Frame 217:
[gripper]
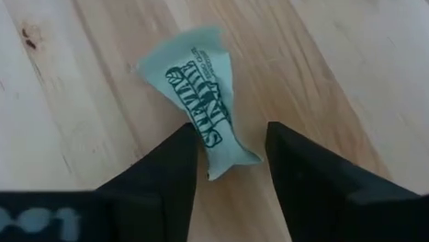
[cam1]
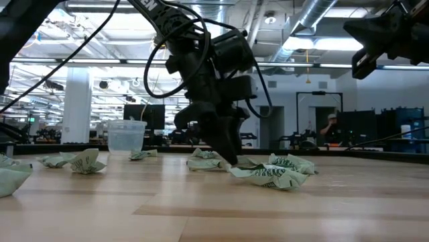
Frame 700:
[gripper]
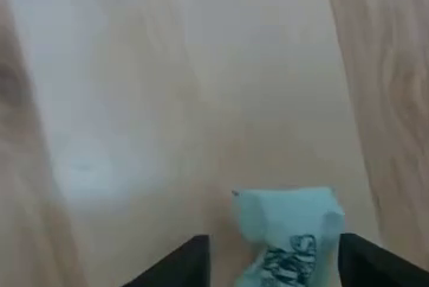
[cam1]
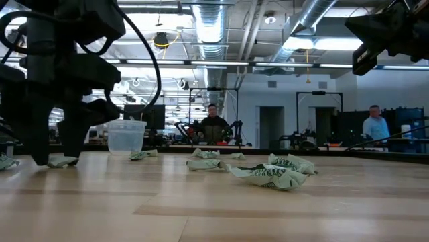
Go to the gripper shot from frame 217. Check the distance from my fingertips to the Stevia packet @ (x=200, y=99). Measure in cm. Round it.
2 cm
